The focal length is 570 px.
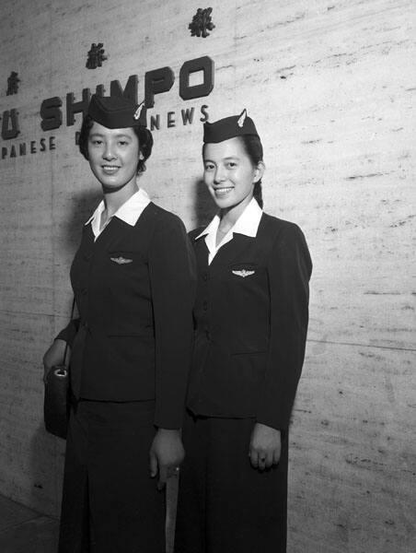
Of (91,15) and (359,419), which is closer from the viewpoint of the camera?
(359,419)

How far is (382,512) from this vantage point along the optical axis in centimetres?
214

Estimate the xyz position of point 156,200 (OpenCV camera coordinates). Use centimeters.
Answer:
(-25, -37, 276)

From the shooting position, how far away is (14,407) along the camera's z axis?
11.6 feet

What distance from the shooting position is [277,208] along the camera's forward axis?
2.35 metres

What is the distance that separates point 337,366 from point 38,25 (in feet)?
8.35

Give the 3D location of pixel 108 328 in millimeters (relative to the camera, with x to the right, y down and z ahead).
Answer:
(-318, 166, 1816)

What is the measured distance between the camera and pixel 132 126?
192 centimetres

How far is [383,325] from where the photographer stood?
2.11 m

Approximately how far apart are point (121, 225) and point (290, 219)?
30.1 inches

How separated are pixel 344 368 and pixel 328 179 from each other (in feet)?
2.41

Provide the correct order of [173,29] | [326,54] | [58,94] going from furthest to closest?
[58,94], [173,29], [326,54]

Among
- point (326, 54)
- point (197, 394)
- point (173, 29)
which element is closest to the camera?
point (197, 394)

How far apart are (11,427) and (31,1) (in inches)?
101

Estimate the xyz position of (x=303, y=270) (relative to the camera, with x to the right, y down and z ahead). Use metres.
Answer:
(0.30, -0.02, 1.79)

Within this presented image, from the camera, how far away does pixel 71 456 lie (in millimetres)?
1933

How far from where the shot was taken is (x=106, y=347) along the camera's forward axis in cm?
181

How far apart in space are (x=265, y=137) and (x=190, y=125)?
41cm

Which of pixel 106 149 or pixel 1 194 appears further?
pixel 1 194

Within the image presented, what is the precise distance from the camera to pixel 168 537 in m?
2.78

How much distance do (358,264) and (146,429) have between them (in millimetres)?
996

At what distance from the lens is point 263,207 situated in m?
2.40

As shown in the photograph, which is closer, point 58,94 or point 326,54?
point 326,54
